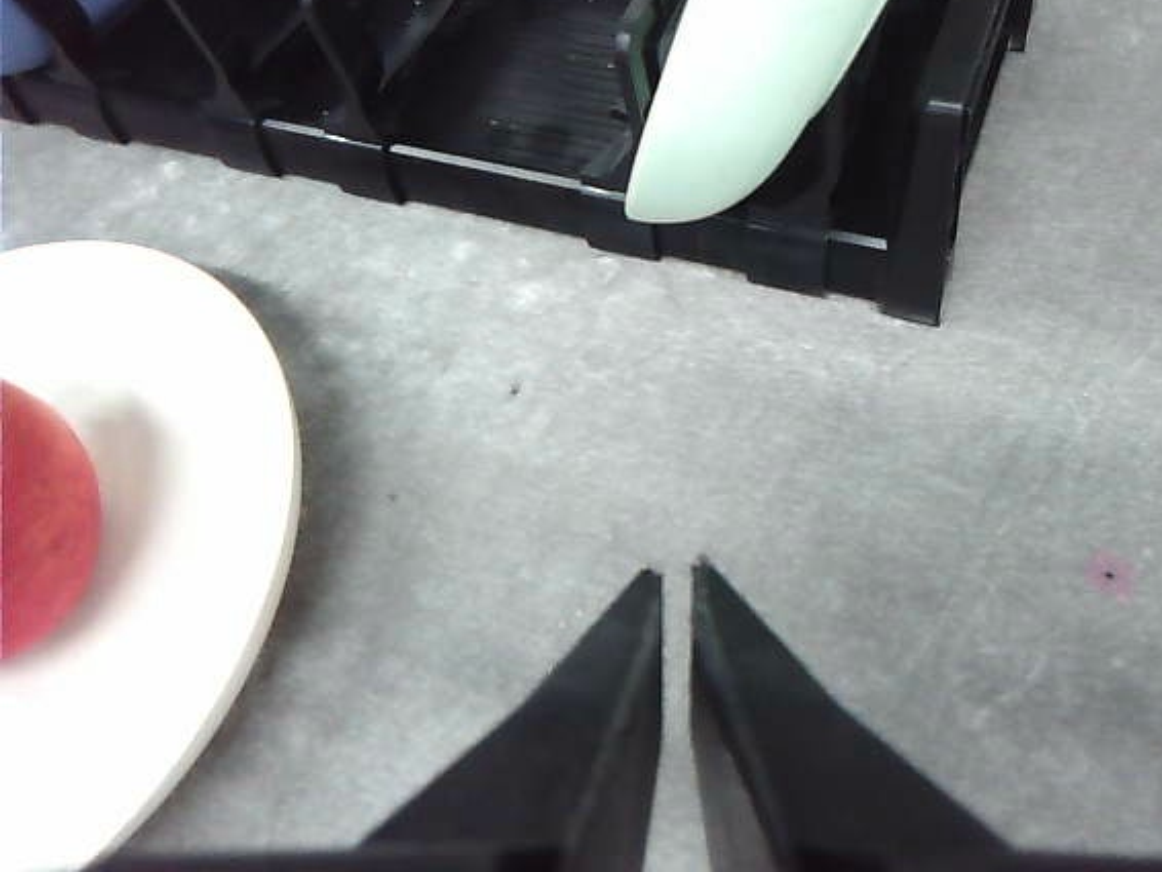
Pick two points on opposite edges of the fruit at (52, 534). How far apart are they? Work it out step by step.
True size ≈ 5.7 cm
Endpoints: (52, 407), (52, 632)
Size in the image = 632 − 407 = 225 px
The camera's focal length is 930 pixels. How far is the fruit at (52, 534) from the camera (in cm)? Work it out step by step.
Depth = focal length × true size / size in the image = 930 × 5.7 / 225 = 23.6 cm
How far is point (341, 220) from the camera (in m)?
0.306
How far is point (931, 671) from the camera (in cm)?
20.7
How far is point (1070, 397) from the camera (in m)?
0.233
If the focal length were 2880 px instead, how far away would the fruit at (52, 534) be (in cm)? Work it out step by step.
Depth = focal length × true size / size in the image = 2880 × 5.7 / 225 = 73.0 cm
